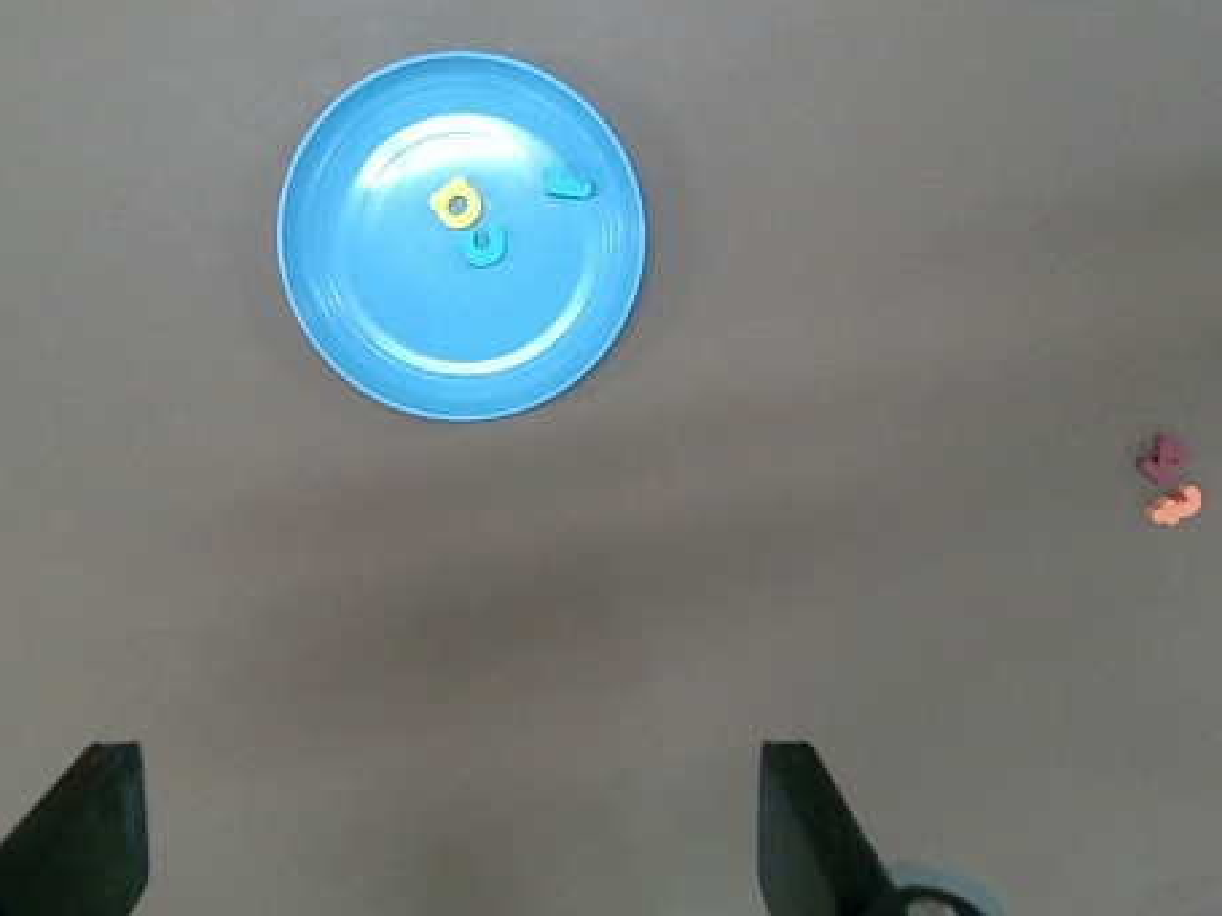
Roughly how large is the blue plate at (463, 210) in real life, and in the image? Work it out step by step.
Real size ≈ 19.7 cm
Edges: (331, 106), (591, 366)
Size in pixels = √((591 − 331)² + (366 − 106)²) = 368 px
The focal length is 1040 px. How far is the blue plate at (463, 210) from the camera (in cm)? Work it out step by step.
Depth = focal length × real size ÷ size in pixels = 1040 × 19.7 ÷ 368 = 55.7 cm
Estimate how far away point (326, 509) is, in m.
0.60
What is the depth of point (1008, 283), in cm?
59.4
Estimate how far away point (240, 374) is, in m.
0.59
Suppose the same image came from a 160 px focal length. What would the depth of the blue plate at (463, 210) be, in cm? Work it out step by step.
Depth = focal length × real size ÷ size in pixels = 160 × 19.7 ÷ 368 = 8.6 cm
